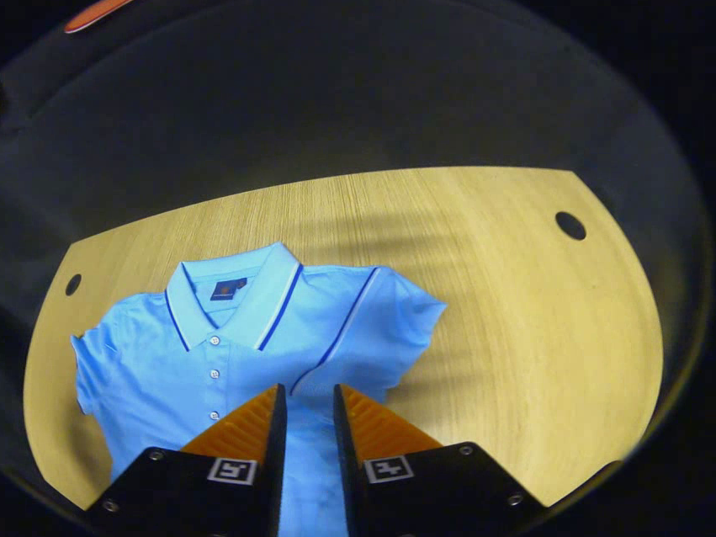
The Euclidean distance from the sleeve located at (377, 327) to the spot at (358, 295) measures 1.6in.
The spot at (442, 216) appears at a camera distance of 12.2in.
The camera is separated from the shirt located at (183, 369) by 8.2in.
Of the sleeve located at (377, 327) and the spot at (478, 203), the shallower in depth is the sleeve located at (377, 327).
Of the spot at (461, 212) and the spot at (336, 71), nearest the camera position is the spot at (336, 71).
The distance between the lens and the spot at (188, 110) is 7.9in.
